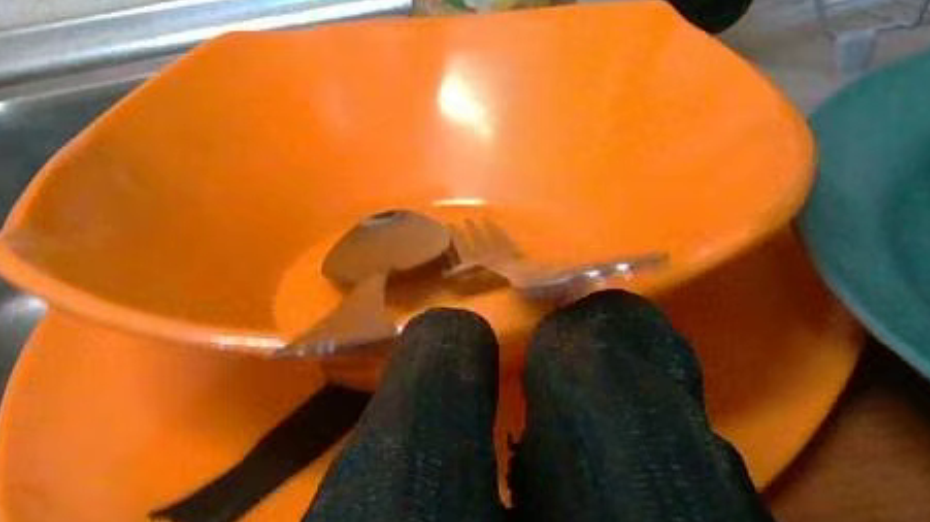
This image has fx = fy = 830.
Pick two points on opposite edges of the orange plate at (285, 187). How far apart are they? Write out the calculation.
True size: about 18.2 cm
Opposite edges: (1, 231), (794, 109)
Size in pixels = sqrt((794 - 1)^2 + (231 - 109)^2) = 802 px
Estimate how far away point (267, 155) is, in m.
0.276
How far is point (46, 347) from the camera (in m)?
0.232
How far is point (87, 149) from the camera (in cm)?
23.3
